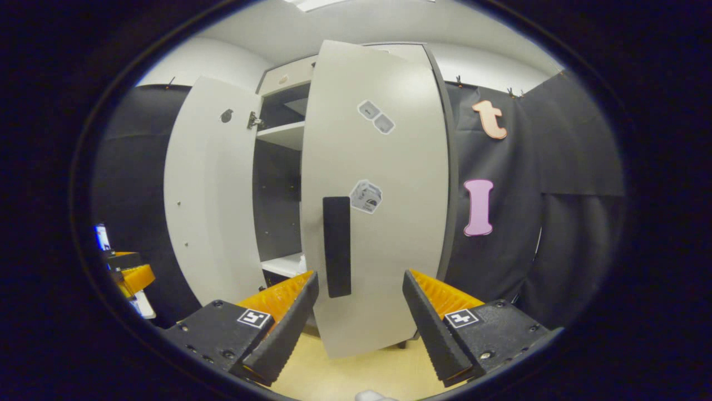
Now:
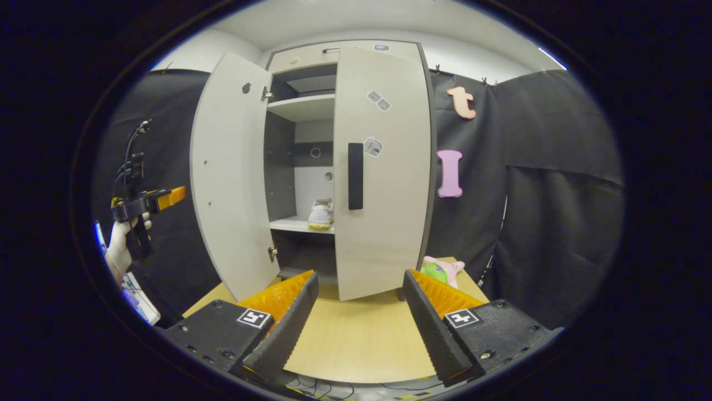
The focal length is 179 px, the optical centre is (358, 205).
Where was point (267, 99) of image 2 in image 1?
[256, 126]
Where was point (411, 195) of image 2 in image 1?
[417, 255]
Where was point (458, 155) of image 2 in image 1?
[489, 185]
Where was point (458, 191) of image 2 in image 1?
[488, 228]
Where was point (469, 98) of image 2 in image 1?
[497, 113]
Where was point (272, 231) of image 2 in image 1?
[264, 272]
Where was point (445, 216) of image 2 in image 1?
[470, 255]
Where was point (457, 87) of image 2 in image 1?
[483, 101]
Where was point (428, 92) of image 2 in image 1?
[444, 106]
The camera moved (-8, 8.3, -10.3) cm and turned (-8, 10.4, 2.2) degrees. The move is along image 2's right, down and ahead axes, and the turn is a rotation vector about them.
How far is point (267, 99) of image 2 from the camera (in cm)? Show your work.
Match in image 1: (256, 126)
Lens distortion: too large to triangulate
Estimated depth ~ 40.8 cm
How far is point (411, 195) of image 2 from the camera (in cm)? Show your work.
Match in image 1: (417, 255)
Lens distortion: too large to triangulate
Estimated depth ~ 43.4 cm
